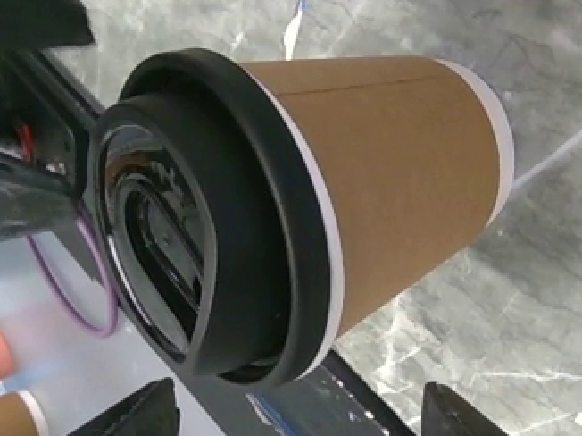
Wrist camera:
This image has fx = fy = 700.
To center on the black lid seen at (213,227), the arm must translate left.
From the end effector fingertips to the takeout coffee seen at (277,199) it is 4 centimeters.
